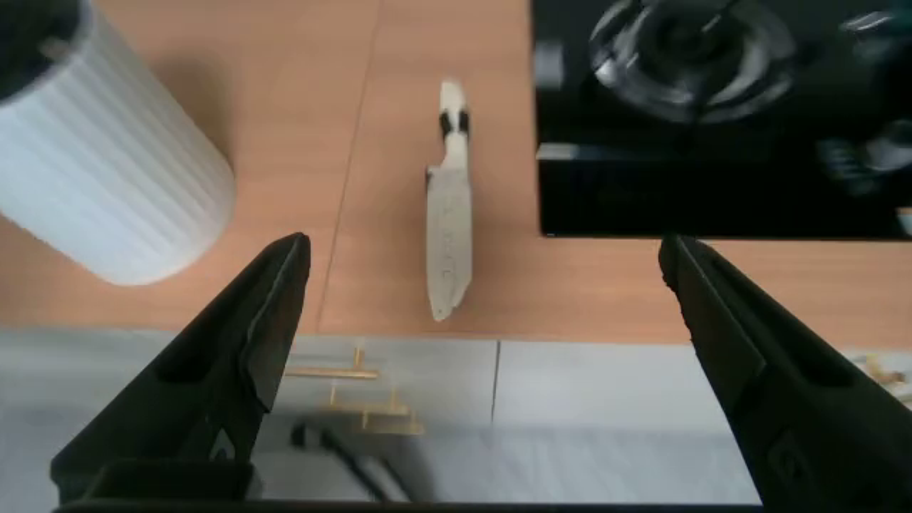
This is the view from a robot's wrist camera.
> For this image, determine the depth of the knife. No need to be exact.
17 inches
> Let me know whether the knife exceeds 4 inches in width.
no
